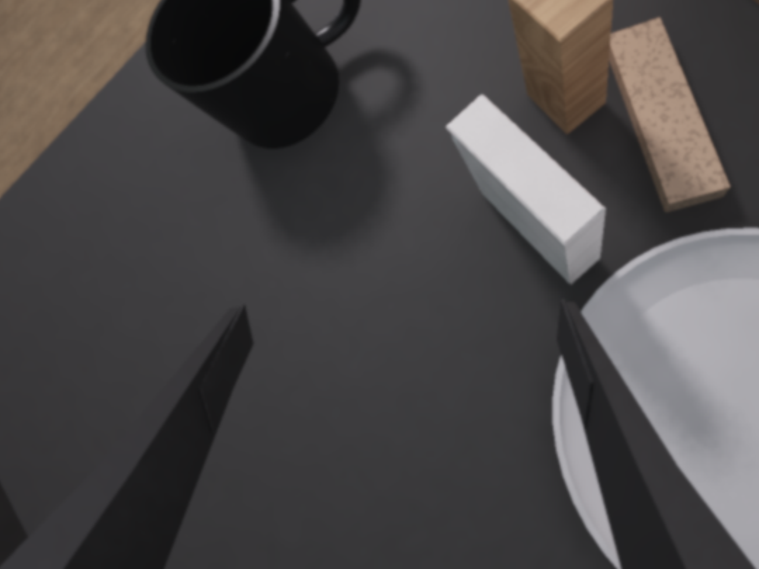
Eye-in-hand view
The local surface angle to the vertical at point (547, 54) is 0°.
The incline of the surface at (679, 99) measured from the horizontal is 0°.
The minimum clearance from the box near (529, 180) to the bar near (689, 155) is 3.8 cm.
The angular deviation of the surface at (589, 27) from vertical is 1°.
